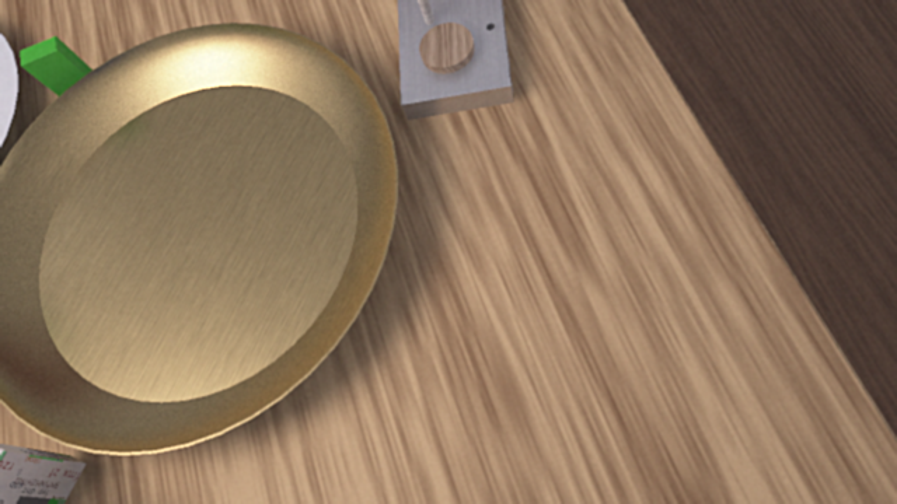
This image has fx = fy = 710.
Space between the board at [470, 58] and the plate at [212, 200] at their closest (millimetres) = 17
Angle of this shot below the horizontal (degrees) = 65
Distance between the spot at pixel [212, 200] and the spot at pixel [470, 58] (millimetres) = 182
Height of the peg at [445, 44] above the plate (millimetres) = 6
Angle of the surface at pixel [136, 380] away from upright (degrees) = 90
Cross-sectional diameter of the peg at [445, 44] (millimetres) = 33
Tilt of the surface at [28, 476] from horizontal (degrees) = 90
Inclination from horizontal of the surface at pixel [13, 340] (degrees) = 34
